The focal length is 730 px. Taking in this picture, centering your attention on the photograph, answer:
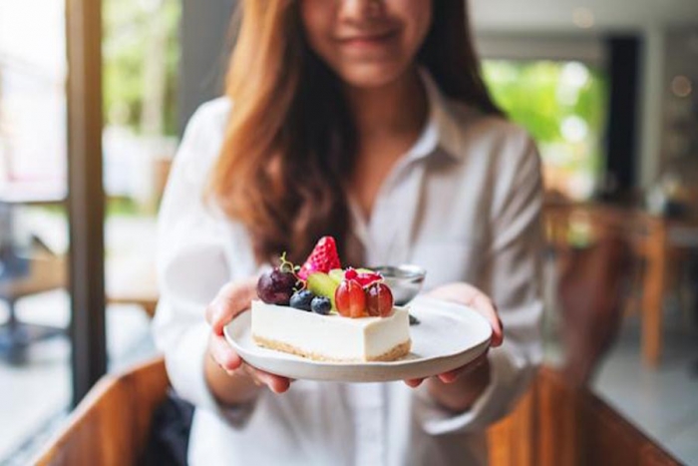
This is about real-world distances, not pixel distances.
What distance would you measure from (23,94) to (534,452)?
0.94 metres

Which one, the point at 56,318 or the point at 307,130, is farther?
the point at 56,318

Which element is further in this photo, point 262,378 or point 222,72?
point 222,72

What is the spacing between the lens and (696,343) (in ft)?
11.9

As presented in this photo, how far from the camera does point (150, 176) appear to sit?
6.83 feet

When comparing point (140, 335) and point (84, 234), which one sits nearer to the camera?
point (84, 234)

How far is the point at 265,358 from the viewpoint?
445mm

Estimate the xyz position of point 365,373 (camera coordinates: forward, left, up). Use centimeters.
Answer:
(44, -1, -8)

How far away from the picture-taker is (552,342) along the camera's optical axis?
3.44 meters

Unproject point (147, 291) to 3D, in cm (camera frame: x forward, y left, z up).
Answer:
(119, 33, -10)

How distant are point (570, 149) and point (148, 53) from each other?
17.6 feet

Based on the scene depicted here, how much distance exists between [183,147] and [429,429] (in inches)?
15.7

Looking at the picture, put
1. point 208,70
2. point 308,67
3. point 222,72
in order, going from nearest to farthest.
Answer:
point 308,67, point 222,72, point 208,70

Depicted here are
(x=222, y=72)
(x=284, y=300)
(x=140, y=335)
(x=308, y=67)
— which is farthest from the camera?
(x=140, y=335)

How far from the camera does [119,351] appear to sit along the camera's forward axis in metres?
1.50

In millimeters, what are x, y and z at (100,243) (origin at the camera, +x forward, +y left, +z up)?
(1269, 435, -19)

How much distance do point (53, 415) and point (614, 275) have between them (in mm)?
1121

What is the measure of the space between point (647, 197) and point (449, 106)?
13.8 feet

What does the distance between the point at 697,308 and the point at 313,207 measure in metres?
3.81

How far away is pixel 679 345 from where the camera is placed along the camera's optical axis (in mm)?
3594

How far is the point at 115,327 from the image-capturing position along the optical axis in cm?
145

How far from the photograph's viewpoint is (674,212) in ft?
12.1

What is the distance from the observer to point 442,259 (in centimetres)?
74
